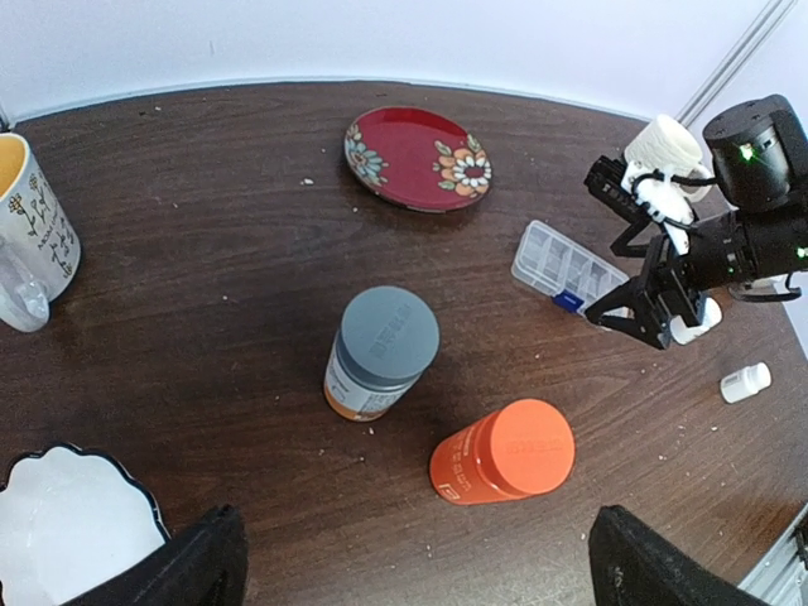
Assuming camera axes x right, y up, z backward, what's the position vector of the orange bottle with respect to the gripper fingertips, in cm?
4.9, -1.8, -11.1
